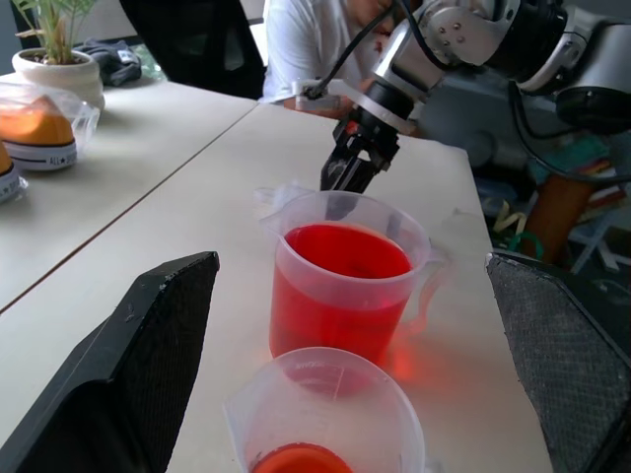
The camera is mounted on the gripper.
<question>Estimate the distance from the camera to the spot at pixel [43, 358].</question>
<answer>The spot at pixel [43, 358] sits about 23.2 centimeters away.</answer>
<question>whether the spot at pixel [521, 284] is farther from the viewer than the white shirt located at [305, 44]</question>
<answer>Nope</answer>
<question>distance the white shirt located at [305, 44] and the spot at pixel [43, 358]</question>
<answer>That's roughly 86.4 centimeters.</answer>
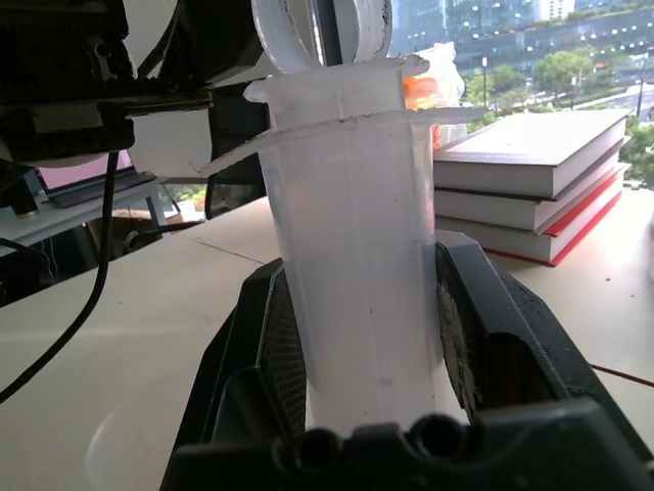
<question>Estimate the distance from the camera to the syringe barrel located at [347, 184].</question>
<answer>The syringe barrel located at [347, 184] sits about 7.6 centimeters away.</answer>
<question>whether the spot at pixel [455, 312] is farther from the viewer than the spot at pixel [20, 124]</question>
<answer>Nope</answer>
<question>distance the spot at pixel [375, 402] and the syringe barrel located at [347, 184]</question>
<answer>That's roughly 4.9 centimeters.</answer>
